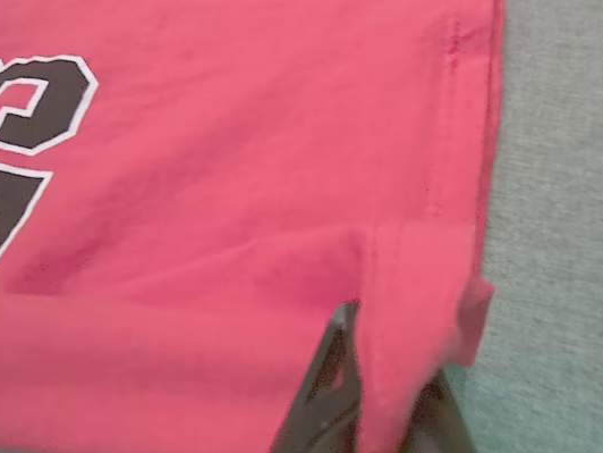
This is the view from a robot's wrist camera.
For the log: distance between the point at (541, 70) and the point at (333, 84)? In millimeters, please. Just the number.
77
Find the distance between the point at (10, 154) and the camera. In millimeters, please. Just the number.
200
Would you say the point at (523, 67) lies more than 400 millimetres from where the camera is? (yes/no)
No.
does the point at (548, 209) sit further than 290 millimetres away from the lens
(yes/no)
No.
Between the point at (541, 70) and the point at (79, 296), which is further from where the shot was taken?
point at (541, 70)
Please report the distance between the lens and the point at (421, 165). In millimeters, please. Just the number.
177
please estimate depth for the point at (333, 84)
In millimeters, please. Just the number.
199
